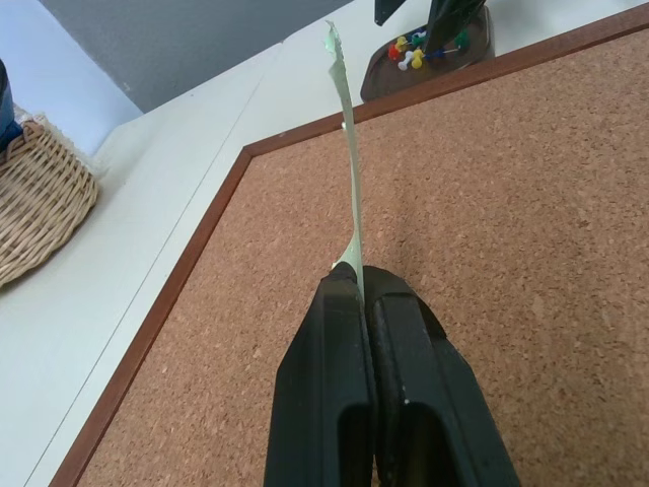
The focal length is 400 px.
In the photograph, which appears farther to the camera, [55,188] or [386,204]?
[55,188]

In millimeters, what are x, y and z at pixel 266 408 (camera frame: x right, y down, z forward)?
(-22, 62, 151)

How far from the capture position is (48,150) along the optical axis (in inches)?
16.96

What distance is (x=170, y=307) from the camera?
0.229 m

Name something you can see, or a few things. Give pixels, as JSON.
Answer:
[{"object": "pale green note", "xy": [355, 185]}]

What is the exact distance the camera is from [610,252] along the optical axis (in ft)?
0.400

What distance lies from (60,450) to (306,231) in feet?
0.601

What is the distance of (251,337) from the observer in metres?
0.180

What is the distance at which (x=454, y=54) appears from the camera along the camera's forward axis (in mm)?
253

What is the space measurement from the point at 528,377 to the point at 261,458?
92 millimetres

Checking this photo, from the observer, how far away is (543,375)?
0.361 ft

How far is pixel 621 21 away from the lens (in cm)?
18.3

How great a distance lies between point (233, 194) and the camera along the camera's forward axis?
0.284 metres

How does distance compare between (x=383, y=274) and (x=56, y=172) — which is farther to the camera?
(x=56, y=172)

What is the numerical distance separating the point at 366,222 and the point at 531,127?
84mm

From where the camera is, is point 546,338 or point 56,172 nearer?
point 546,338

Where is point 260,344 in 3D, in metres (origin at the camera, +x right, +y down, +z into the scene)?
(-0.028, 0.043, 0.174)
